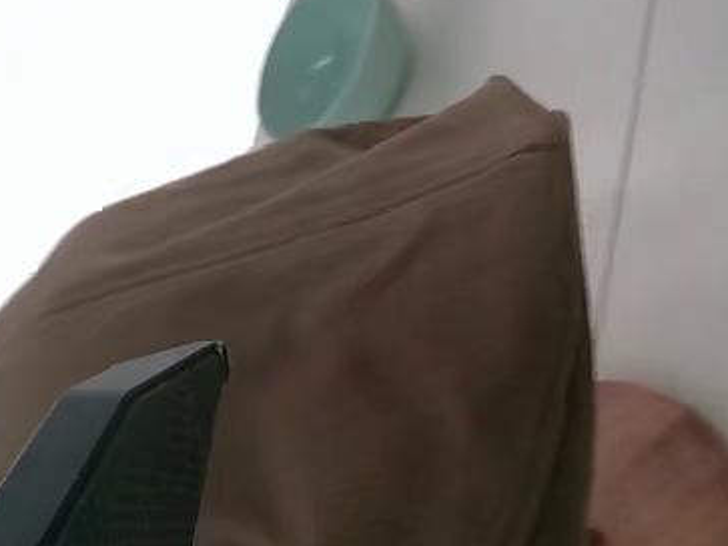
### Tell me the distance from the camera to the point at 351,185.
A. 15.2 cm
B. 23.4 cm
A

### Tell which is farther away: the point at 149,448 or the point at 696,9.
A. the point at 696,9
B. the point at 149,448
A

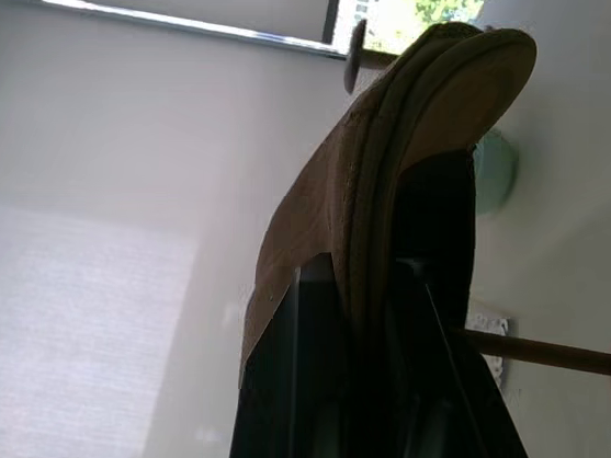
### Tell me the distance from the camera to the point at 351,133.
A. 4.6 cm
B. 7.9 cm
B

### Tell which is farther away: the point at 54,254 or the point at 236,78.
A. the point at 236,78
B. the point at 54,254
A

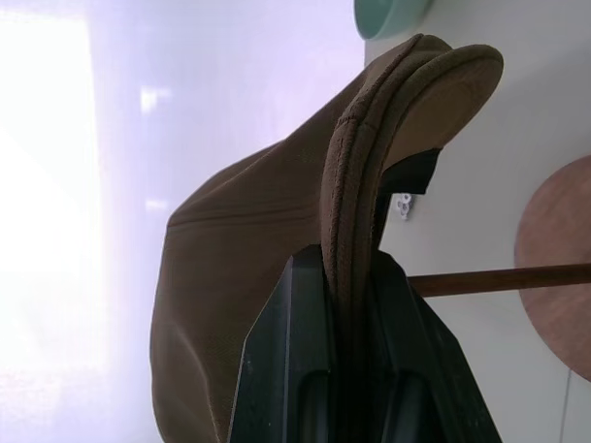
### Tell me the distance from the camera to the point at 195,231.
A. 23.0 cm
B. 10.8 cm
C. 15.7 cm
C

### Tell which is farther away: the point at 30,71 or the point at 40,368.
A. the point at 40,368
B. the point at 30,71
A

